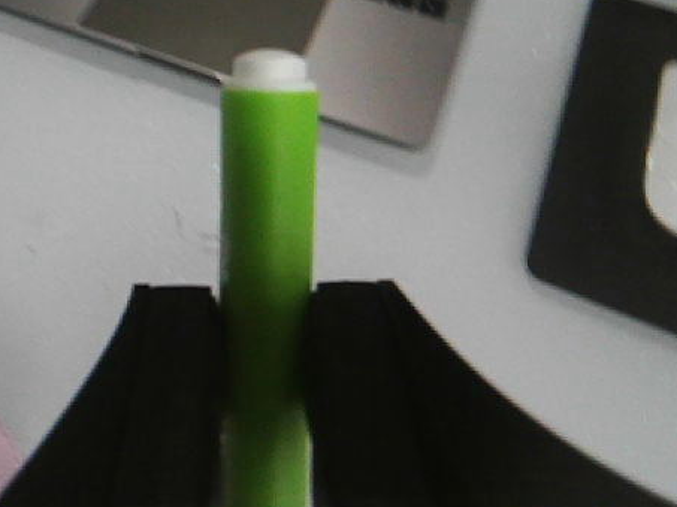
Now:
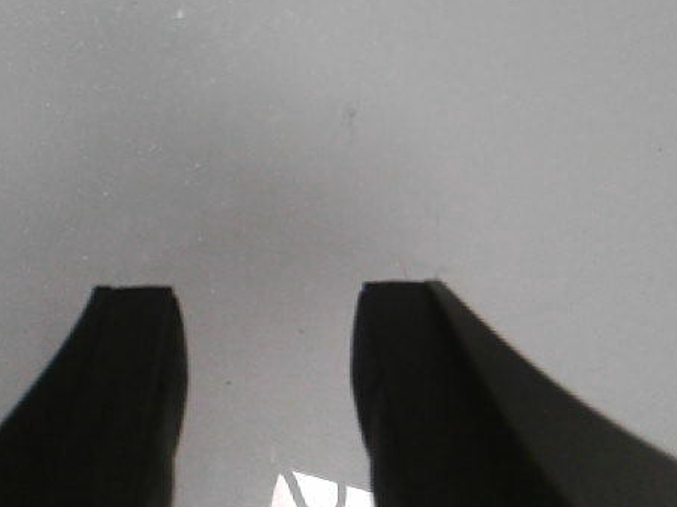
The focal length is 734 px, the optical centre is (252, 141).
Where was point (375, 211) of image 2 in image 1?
out of view
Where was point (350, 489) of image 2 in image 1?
out of view
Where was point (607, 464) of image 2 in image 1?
on the gripper
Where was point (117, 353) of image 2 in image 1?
on the gripper
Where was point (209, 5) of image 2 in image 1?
out of view
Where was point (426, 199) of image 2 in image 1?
out of view
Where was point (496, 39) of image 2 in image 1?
out of view
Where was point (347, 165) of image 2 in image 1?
out of view
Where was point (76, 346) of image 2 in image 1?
on the gripper
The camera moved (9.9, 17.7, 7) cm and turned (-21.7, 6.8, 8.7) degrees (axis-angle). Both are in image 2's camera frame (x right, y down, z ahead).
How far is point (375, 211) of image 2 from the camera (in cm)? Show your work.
In image 1: out of view, so can't triangulate
Depth by eye ≈ 25.0 cm
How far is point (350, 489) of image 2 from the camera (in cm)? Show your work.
In image 1: out of view, so can't triangulate
Depth by eye ≈ 23.1 cm
